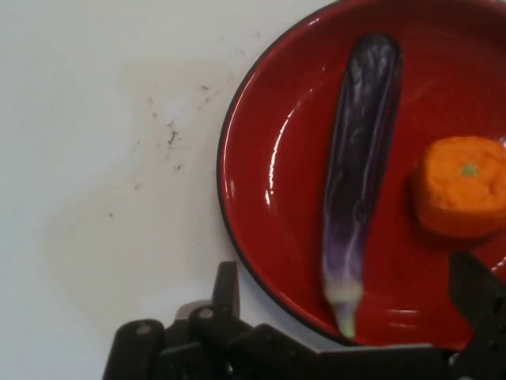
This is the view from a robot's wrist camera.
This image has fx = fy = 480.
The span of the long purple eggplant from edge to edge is 35 mm.
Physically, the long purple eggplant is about 182 mm in length.
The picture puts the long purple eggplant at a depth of 303 mm.
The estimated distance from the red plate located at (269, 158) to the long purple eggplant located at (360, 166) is 74 mm.
